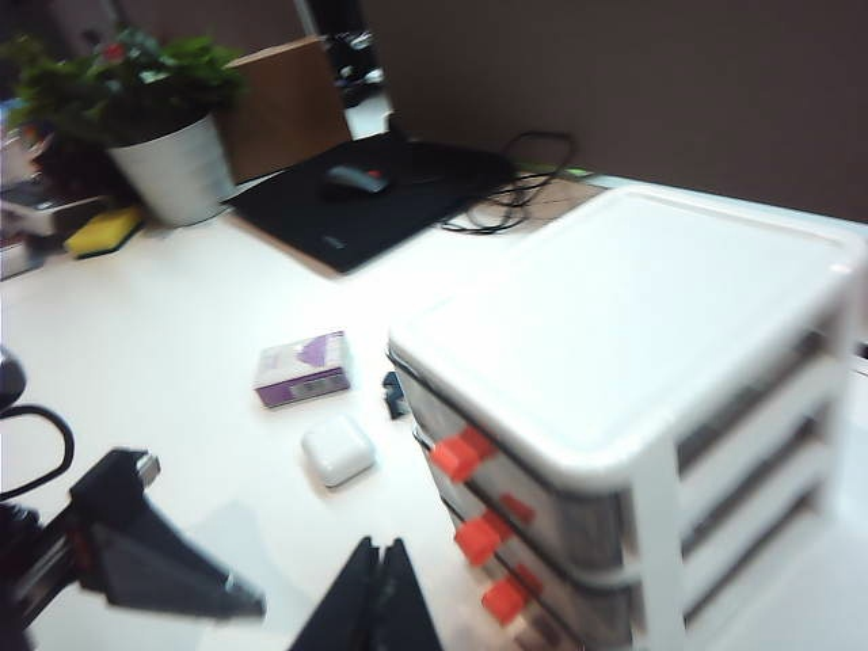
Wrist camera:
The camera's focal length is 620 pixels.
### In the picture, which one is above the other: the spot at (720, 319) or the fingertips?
the spot at (720, 319)

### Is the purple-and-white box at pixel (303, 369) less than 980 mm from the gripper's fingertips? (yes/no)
yes

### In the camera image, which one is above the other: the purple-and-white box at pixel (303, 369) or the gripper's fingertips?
the purple-and-white box at pixel (303, 369)

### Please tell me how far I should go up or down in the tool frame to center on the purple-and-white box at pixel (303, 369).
214 mm down

